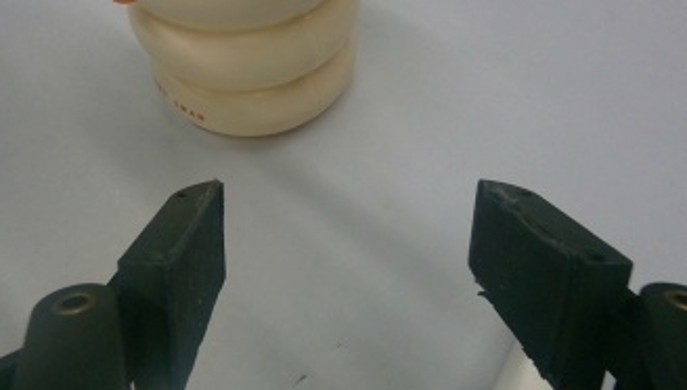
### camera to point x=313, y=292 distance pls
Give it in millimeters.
186 millimeters.

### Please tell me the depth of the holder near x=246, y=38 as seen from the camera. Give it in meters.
0.166 meters.

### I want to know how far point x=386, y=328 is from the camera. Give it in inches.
7.1 inches.

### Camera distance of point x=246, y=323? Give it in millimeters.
178 millimeters.

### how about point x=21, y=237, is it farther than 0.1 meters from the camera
Yes.

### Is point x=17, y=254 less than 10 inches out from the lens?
Yes.

